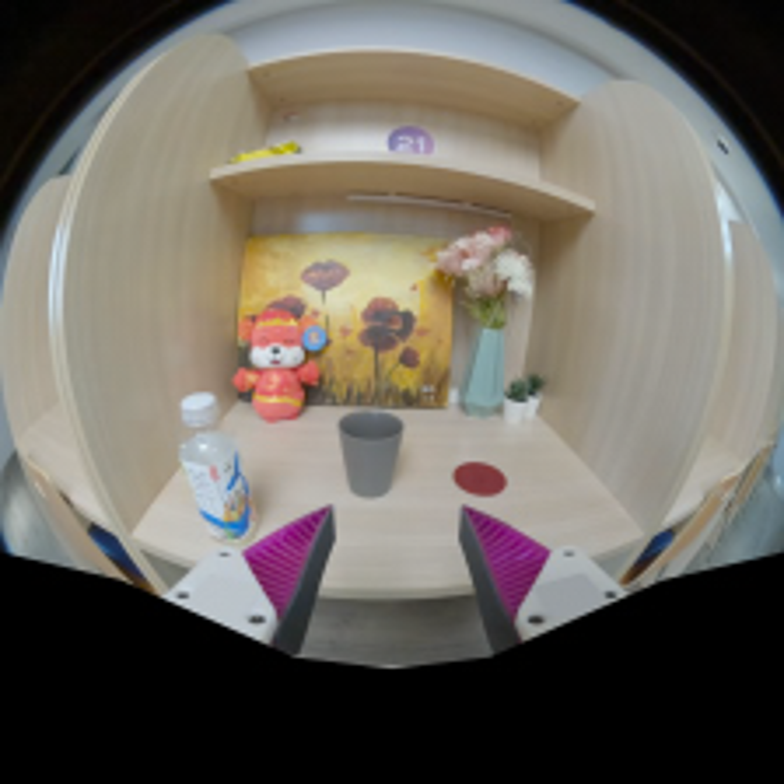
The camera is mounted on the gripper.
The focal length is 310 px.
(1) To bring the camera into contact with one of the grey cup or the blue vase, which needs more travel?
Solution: the blue vase
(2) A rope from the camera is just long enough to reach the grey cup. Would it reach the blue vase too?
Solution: no
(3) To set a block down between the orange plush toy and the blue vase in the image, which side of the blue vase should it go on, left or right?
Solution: left
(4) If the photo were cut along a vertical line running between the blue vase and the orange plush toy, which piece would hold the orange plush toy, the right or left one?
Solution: left
